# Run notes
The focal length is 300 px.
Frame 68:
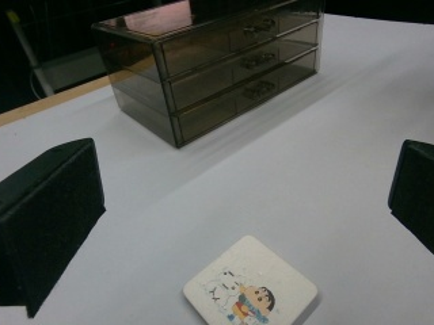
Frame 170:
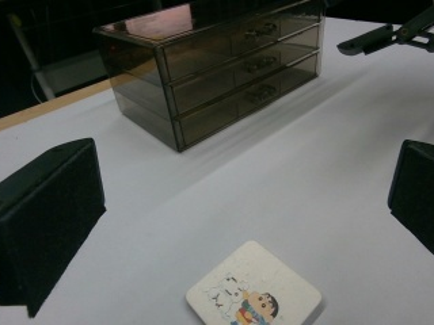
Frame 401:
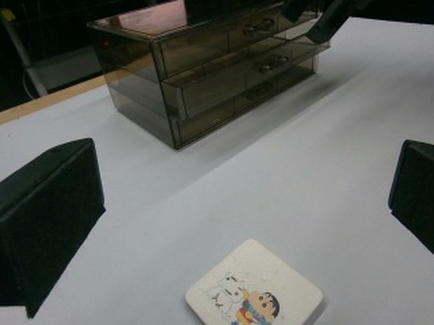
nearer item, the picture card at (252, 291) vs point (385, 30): picture card at (252, 291)
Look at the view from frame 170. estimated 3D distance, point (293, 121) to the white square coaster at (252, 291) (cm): 20
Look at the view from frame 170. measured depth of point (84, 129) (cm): 36
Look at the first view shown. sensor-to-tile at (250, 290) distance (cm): 17
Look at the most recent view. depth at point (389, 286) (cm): 16
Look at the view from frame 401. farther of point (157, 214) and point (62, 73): point (62, 73)
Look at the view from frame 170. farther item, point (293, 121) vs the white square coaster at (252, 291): point (293, 121)
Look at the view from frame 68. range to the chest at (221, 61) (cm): 28
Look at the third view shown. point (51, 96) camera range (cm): 45
